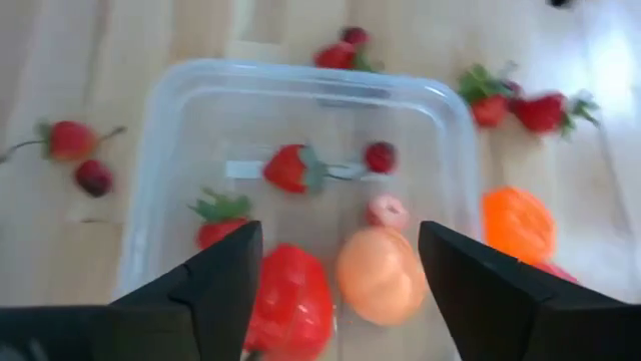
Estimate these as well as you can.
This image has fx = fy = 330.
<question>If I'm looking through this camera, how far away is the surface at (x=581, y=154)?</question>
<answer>~26.6 cm.</answer>
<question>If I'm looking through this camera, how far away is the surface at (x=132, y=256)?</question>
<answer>~20.2 cm.</answer>
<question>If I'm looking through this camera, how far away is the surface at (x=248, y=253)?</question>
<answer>~8.6 cm.</answer>
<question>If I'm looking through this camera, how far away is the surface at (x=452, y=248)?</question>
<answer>~8.7 cm.</answer>
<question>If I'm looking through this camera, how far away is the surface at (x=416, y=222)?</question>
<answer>~23.4 cm.</answer>
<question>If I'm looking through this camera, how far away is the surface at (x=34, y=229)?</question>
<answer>~20.0 cm.</answer>
